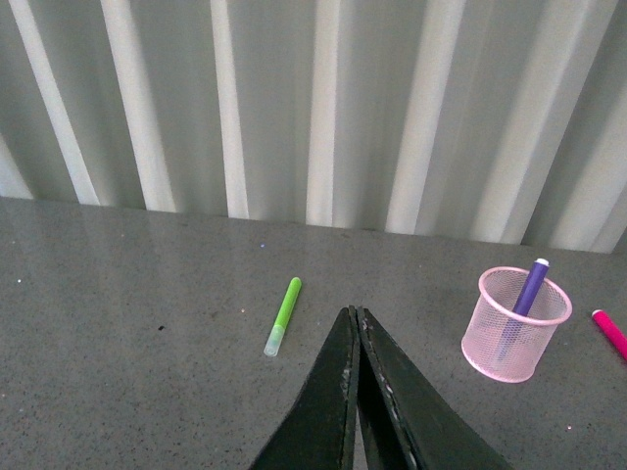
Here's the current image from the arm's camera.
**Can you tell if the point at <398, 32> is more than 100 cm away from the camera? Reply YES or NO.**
NO

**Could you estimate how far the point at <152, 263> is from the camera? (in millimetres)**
583 mm

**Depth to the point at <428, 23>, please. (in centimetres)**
51.8 cm

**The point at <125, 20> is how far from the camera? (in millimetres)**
538 mm

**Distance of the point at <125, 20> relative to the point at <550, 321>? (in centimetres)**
64.2 cm

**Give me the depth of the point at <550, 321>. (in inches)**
14.5 in

